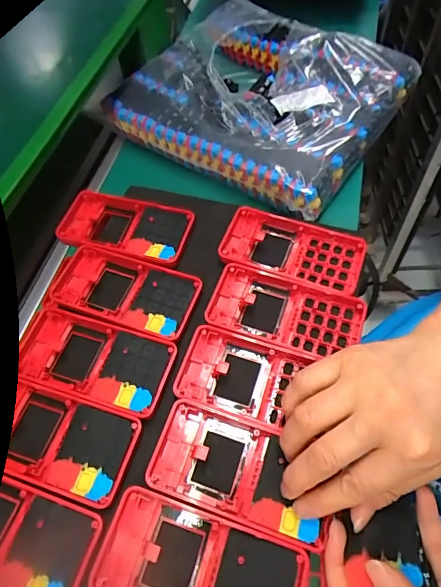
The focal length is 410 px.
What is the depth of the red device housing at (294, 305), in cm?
33.6
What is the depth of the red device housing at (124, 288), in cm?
35.7
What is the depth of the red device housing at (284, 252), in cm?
36.8
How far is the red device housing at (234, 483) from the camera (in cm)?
27.5
